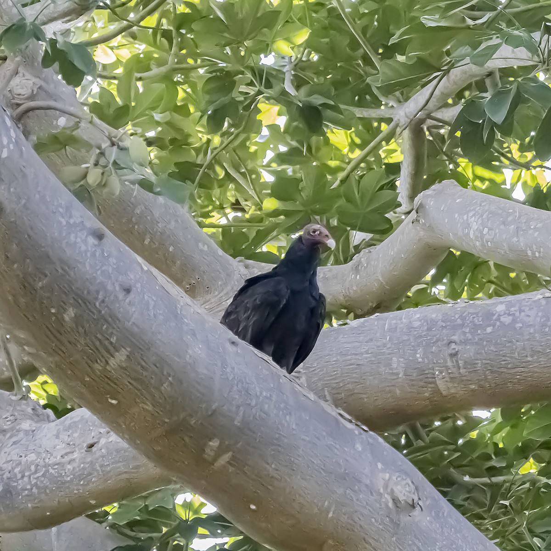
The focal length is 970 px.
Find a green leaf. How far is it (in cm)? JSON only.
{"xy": [69, 60], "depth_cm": 277.5}
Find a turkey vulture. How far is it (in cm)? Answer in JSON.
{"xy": [283, 303], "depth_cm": 329.8}
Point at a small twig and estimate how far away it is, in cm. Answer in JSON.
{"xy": [156, 71], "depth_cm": 332.7}
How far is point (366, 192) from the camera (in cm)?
314.1
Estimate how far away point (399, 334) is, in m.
2.796
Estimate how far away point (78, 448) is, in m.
2.758
